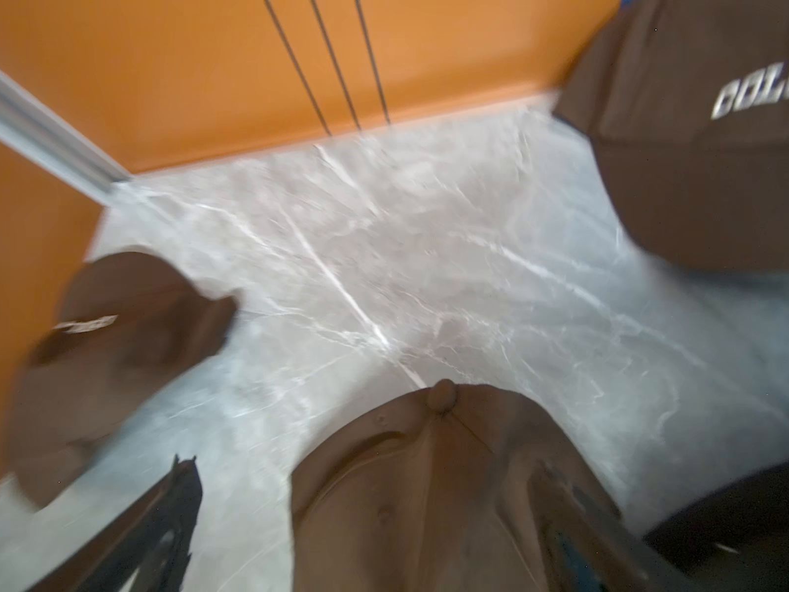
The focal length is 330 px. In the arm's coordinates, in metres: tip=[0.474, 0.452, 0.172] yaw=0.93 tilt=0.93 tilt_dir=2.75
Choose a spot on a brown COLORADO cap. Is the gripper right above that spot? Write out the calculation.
Brown COLORADO cap: at (703, 95)
Spot straight below the gripper: (413, 468)
Error right in the image ≈ 0.201 m
Error up in the image ≈ 0.211 m
Image right, in the arm's axes = (cos(yaw), sin(yaw)) = (cos(0.93), sin(0.93)) = (0.598, 0.802)
Image up, in the arm's axes = (-sin(yaw), cos(yaw)) = (-0.802, 0.598)
Move = error right × image right + error up × image up = 0.201 × (0.598, 0.802) + 0.211 × (-0.802, 0.598) = (-0.049, 0.287) m
Target = tip + move = (0.474, 0.452) + (-0.049, 0.287) = (0.425, 0.739) m
Length of the move = √((-0.049)² + 0.287²) = 0.291 m
Lined up (within 0.02 m)? 0.291 ≥ 0.02, so no
